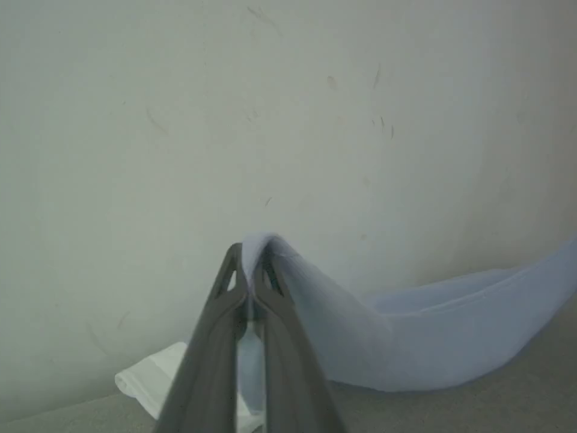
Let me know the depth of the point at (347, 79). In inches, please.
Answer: Close to 12.8 inches.
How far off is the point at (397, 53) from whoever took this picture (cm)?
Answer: 33.6 centimeters, roughly.
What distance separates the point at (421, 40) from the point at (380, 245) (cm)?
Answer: Roughly 26.7 centimeters.
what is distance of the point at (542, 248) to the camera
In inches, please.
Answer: Depth: 24.8 inches.
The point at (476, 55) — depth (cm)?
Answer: It's about 38.1 centimeters away.
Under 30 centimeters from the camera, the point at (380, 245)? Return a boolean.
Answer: False
